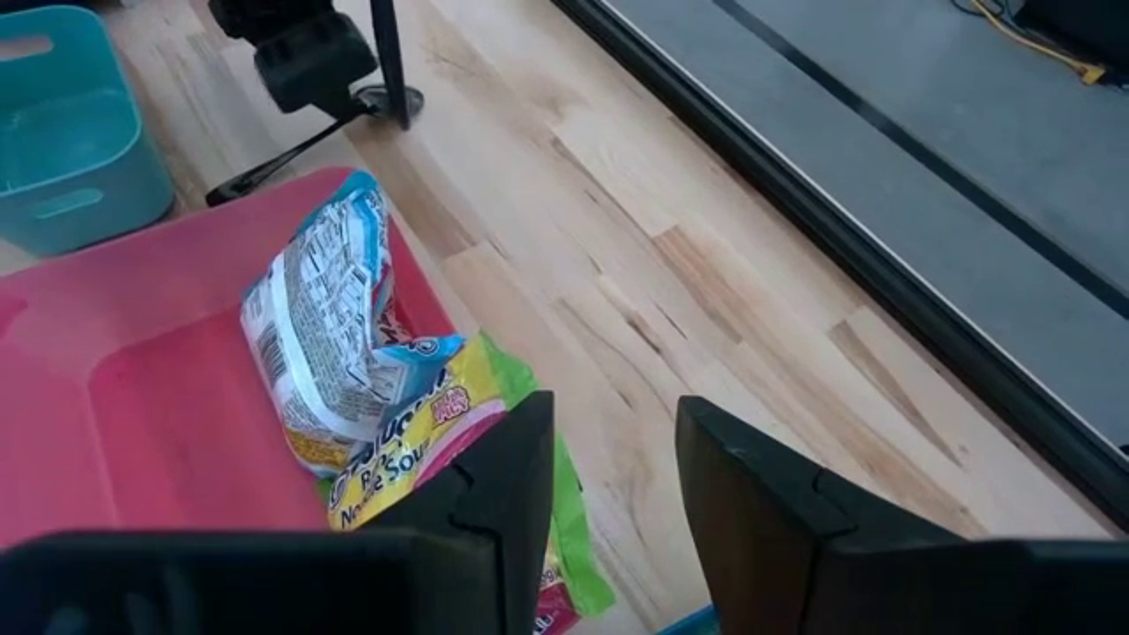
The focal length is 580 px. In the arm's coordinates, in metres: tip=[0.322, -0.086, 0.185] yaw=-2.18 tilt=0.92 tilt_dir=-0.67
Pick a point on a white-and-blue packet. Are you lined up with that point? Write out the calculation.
White-and-blue packet: at (316, 336)
Going straight down, the gripper lands at: (576, 524)
Offset right in the picture ≈ -0.114 m
Offset up in the picture ≈ 0.090 m
Picture right, in the arm's axes = (cos(yaw), sin(yaw)) = (cos(-2.18), sin(-2.18)) = (-0.572, -0.820)
Picture up, in the arm's axes = (-sin(yaw), cos(yaw)) = (0.820, -0.572)
Move = offset right * picture right + offset up * picture up = -0.114 * (-0.572, -0.820) + 0.090 * (0.820, -0.572) = (0.139, 0.042) m
New position = tip + move = (0.322, -0.086) + (0.139, 0.042) = (0.461, -0.044) m
Length of the move = sqrt(0.139^2 + 0.042^2) = 0.145 m
Lined up (within 0.02 m)? 0.145 >= 0.02, so no
